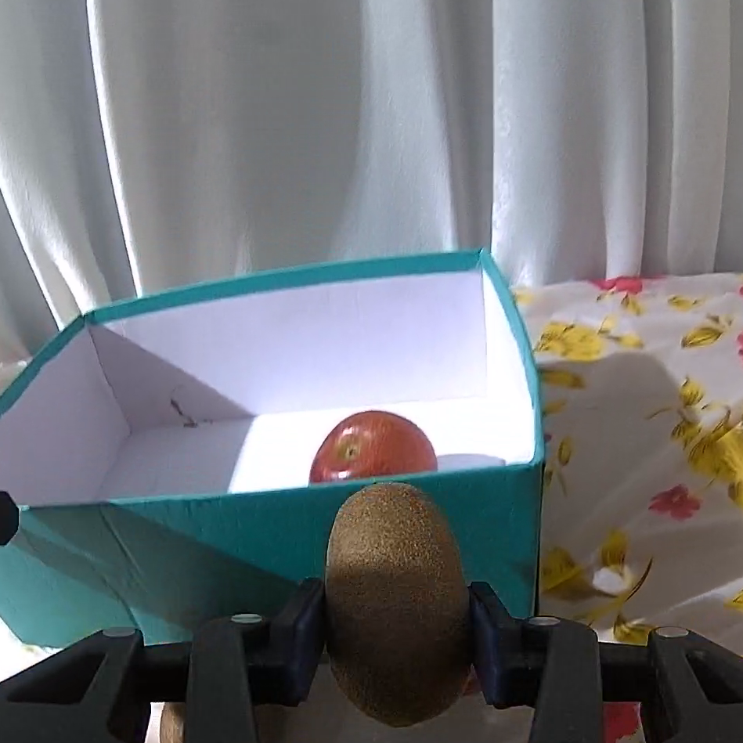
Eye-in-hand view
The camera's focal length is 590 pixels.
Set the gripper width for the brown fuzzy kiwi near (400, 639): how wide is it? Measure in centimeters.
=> Roughly 2.9 cm.
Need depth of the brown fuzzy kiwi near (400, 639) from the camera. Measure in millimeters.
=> 112 mm.
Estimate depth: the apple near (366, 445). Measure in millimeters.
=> The apple near (366, 445) sits about 294 mm away.
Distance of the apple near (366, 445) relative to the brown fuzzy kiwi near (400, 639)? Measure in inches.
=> Best guess: 7.4 in.
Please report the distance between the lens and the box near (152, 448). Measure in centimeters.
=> Close to 41.2 cm.
